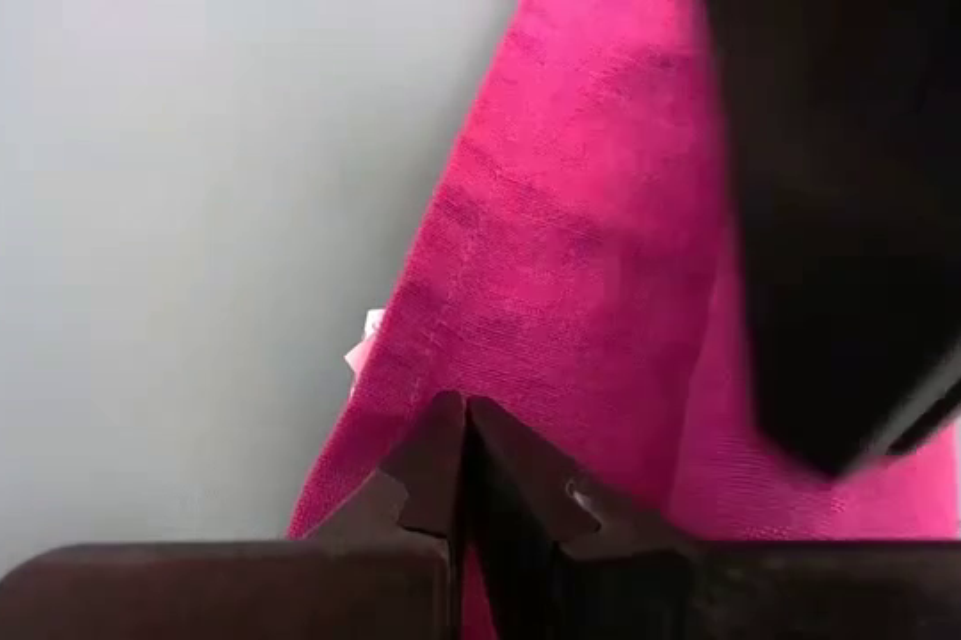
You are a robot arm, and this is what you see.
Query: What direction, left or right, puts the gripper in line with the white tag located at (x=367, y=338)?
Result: left
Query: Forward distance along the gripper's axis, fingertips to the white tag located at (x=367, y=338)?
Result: 1.1 centimetres
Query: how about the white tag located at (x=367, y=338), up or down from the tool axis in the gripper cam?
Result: up
